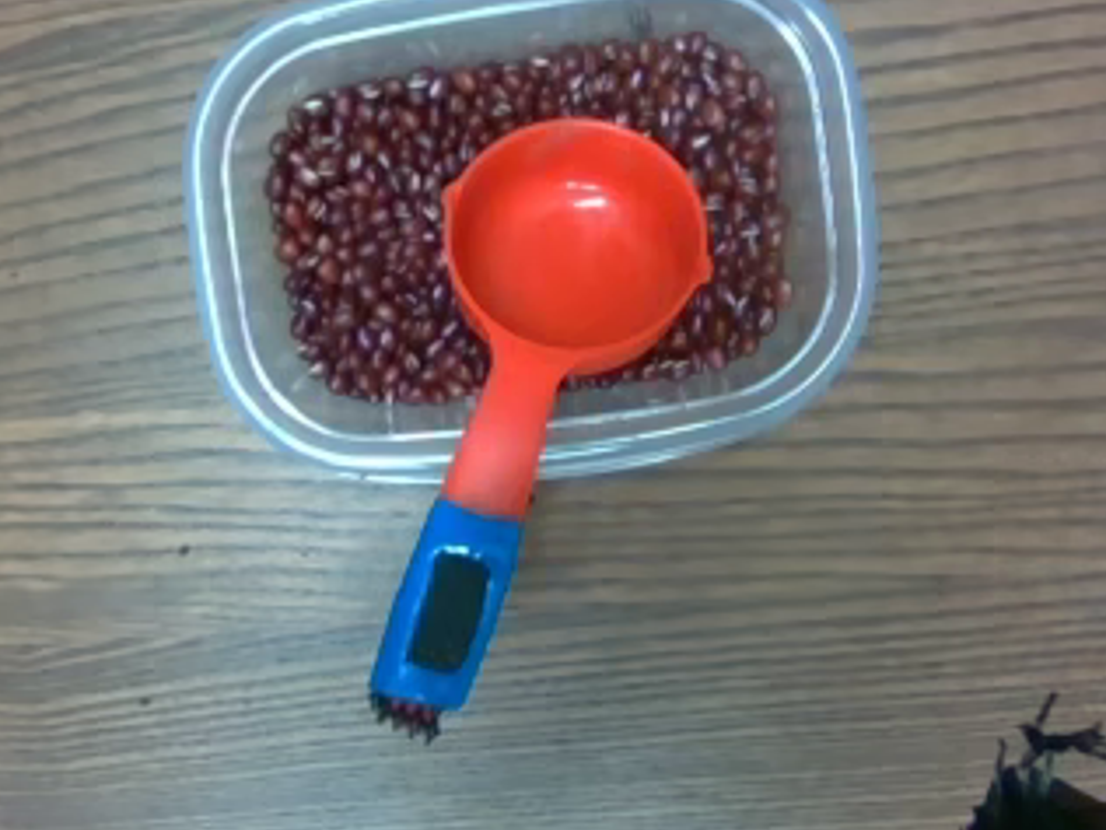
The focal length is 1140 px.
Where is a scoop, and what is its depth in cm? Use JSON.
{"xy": [568, 204], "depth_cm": 28.8}
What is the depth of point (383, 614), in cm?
35.2
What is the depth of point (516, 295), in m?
0.278
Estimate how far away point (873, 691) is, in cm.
33.7
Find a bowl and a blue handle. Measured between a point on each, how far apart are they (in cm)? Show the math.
Bowl: pixel (498, 5), depth ≈ 26.7 cm
Blue handle: pixel (446, 614), depth ≈ 25.6 cm
Difference in the image plane ≈ 14.2 cm
Depth difference = 26.7 - 25.6 = 1.1 cm
Straight-line distance = √(difference in the image plane² + depth difference²) = √(14.2² + 1.1²) = 14.2 cm
